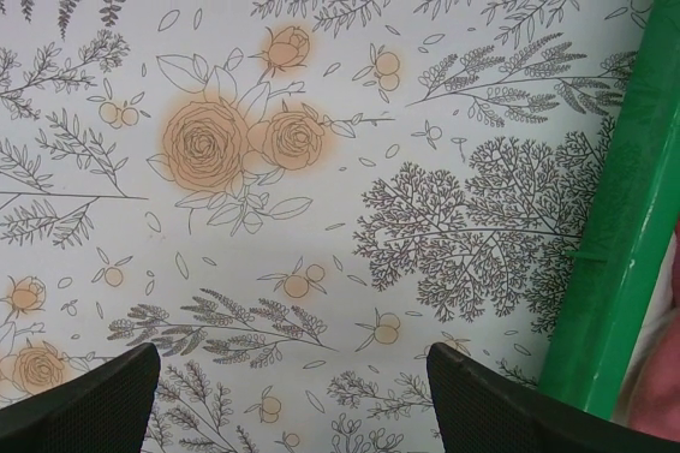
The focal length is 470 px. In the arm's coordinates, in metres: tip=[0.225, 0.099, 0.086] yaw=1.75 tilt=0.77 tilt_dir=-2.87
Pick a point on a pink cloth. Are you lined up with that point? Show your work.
Pink cloth: at (654, 405)
Where the gripper would land if lowered vertically: (308, 317)
Offset right in the image ≈ 0.127 m
Offset up in the image ≈ -0.023 m
Image right, in the arm's axes = (cos(yaw), sin(yaw)) = (cos(1.75), sin(1.75)) = (-0.178, 0.984)
Image up, in the arm's axes = (-sin(yaw), cos(yaw)) = (-0.984, -0.178)
Move = offset right × image right + offset up × image up = 0.127 × (-0.178, 0.984) + (-0.023) × (-0.984, -0.178) = (0.000, 0.129) m
Target = tip + move = (0.225, 0.099) + (0.000, 0.129) = (0.225, 0.228) m
Length of the move = √(0.000² + 0.129²) = 0.129 m
Lined up (within 0.02 m)? 0.129 ≥ 0.02, so no
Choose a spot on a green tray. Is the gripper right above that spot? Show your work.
Green tray: at (633, 216)
Where the gripper would land if lowered vertically: (308, 317)
Offset right in the image ≈ 0.110 m
Offset up in the image ≈ 0.044 m
Image right, in the arm's axes = (cos(yaw), sin(yaw)) = (cos(1.75), sin(1.75)) = (-0.178, 0.984)
Image up, in the arm's axes = (-sin(yaw), cos(yaw)) = (-0.984, -0.178)
Move = offset right × image right + offset up × image up = 0.110 × (-0.178, 0.984) + 0.044 × (-0.984, -0.178) = (-0.063, 0.100) m
Target = tip + move = (0.225, 0.099) + (-0.063, 0.100) = (0.162, 0.199) m
Length of the move = √((-0.063)² + 0.100²) = 0.118 m
Lined up (within 0.02 m)? 0.118 ≥ 0.02, so no
